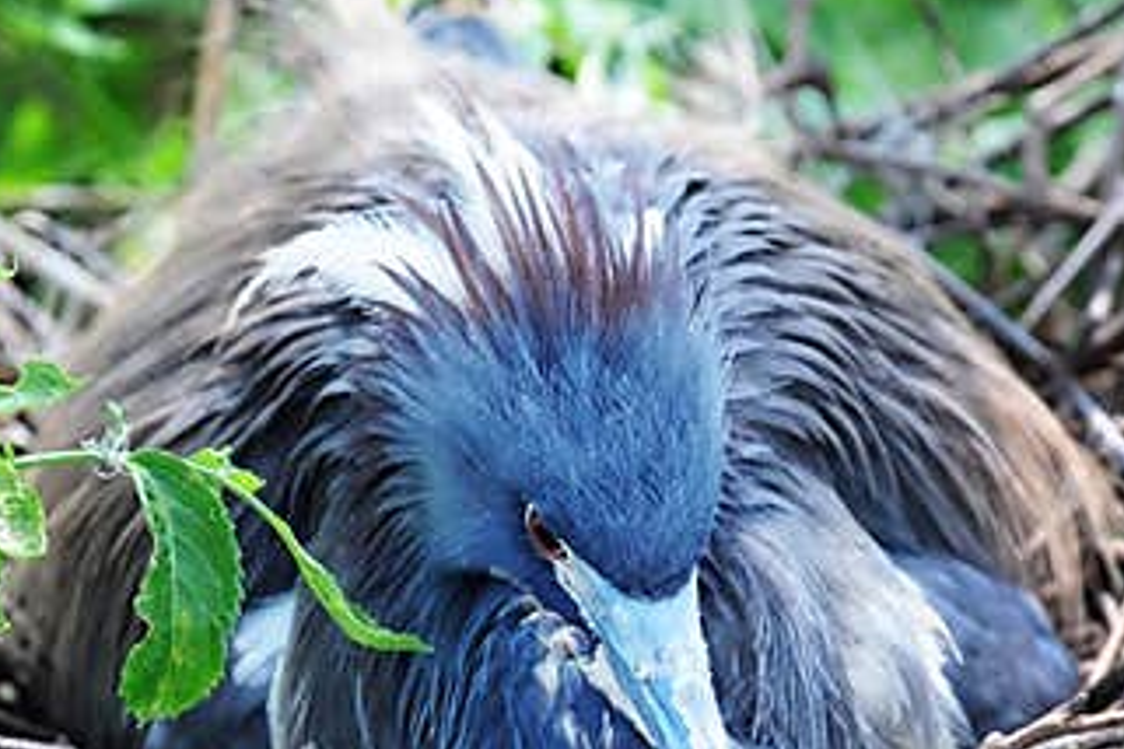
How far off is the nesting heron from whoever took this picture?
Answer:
65.0 cm
